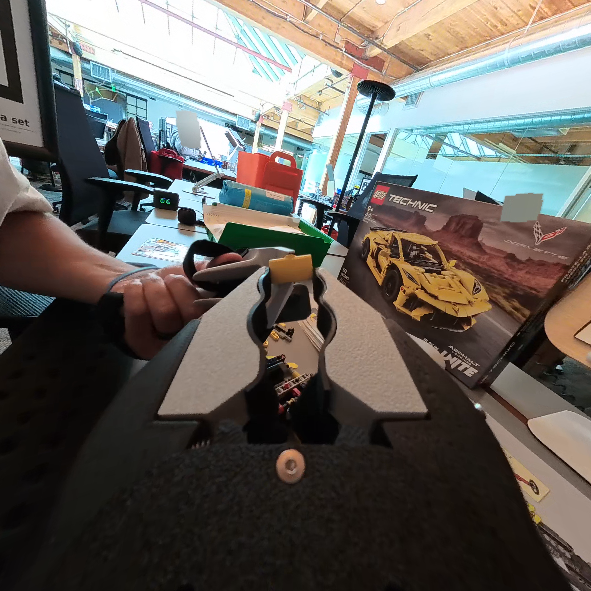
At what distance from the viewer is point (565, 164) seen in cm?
307.2

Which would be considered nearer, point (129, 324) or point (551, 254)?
point (129, 324)

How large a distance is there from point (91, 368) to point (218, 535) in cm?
25.1

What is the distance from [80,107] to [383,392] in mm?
1779

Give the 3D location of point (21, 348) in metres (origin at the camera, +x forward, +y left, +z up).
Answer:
(0.223, 0.246, -0.047)

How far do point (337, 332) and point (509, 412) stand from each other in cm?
43.6

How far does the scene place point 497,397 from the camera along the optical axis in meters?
0.390

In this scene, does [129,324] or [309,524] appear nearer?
[309,524]

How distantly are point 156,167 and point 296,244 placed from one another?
2.937 meters

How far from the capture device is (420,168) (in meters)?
4.889

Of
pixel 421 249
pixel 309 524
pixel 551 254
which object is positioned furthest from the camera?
pixel 421 249

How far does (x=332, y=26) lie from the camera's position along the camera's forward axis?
4210mm

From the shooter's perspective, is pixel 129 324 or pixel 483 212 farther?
pixel 483 212

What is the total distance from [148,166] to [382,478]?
347.8 cm

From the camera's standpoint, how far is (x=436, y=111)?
4.511 meters

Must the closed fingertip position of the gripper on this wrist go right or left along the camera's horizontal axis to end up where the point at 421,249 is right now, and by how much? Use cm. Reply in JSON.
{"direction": "right", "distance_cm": 23.9}

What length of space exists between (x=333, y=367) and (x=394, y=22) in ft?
19.524

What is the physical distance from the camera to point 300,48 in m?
4.100

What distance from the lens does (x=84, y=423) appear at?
18.3 centimetres

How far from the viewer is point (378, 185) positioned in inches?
22.39

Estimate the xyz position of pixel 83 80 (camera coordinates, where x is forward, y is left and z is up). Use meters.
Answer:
(4.865, 4.158, 4.213)

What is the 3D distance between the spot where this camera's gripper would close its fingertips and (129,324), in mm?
136

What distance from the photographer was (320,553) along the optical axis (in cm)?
3.9

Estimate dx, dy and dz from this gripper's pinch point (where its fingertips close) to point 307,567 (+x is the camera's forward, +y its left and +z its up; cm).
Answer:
(-11.4, -0.3, -5.7)

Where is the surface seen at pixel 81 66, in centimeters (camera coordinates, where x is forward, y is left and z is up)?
(476.1, 410.5, 439.4)

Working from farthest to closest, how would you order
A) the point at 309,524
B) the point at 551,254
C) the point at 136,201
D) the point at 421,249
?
1. the point at 136,201
2. the point at 421,249
3. the point at 551,254
4. the point at 309,524

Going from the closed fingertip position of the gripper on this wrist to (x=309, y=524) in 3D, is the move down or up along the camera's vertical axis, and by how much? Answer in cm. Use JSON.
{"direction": "down", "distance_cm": 5.4}
